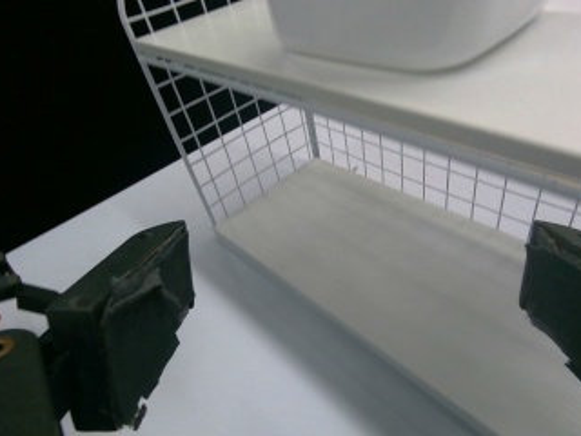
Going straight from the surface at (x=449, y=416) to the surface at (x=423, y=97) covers 20.6 centimeters.
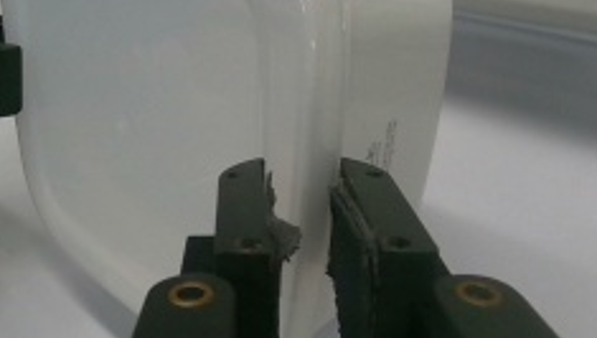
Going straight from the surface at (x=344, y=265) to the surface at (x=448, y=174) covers 12.7 centimeters.
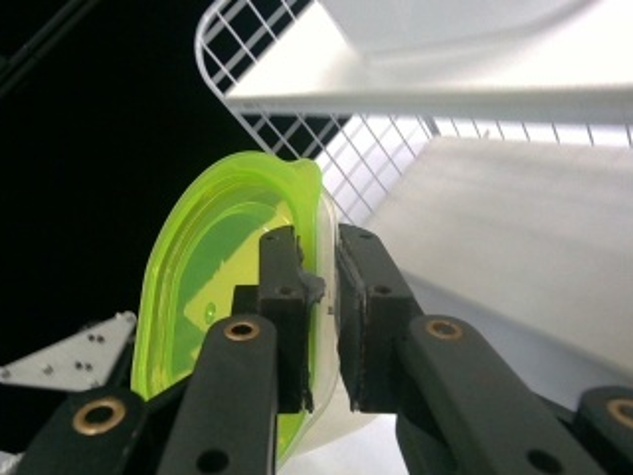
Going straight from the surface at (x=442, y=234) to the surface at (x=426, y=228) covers 1.8 centimeters.
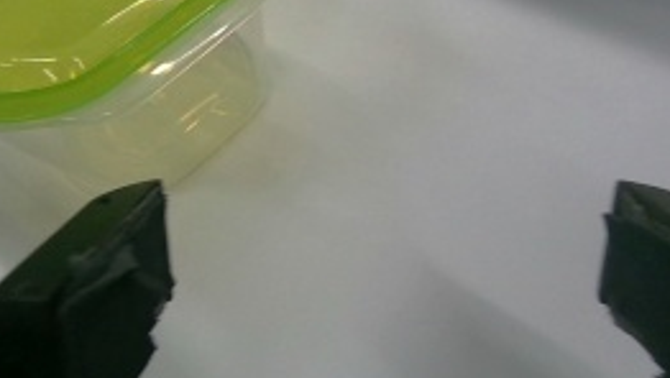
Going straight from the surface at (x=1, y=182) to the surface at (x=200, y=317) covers 8.9 centimeters.
